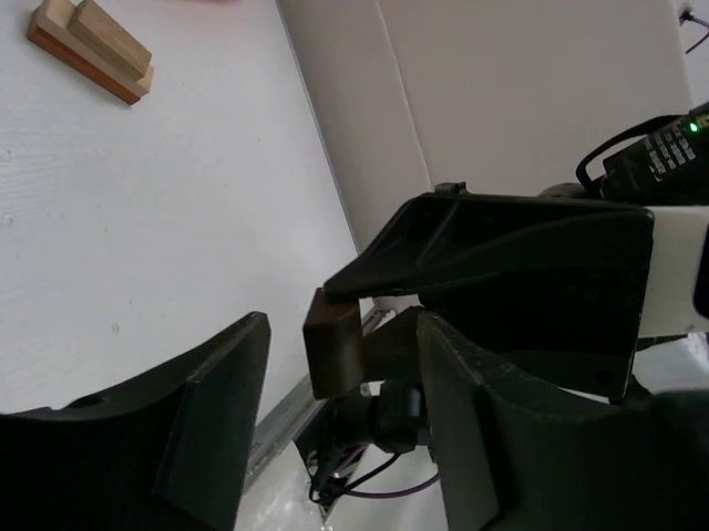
Q1. Distance from camera to point (133,455): does it exceed 10 cm?
A1. no

Q2. How far does point (585,391) lie from the point of view of this shot? Reply in plain English.
A2. The z-distance from the camera to point (585,391) is 18.4 cm.

Q3. Give me the depth of point (584,363). Reply in plain English.
A3. In this image, the depth of point (584,363) is roughly 17.9 cm.

Q4. camera to point (104,339) distance pls
Reply in plain English.
A4. The depth at point (104,339) is 33.6 cm.

Q5. please estimate depth for point (153,91)
Reply in plain English.
A5. From the lens, point (153,91) is about 42.9 cm away.

Q6. How far does the camera sit from point (443,243)? Reply in plain English.
A6. The z-distance from the camera to point (443,243) is 18.2 cm.

Q7. Guess how far point (681,358) is from the lens. Reply in plain English.
A7. Point (681,358) sits 31.8 cm from the camera.

Q8. Please determine how far apart point (104,339) and point (584,363) are. Reply in plain English.
A8. The distance from point (104,339) to point (584,363) is 33.2 cm.

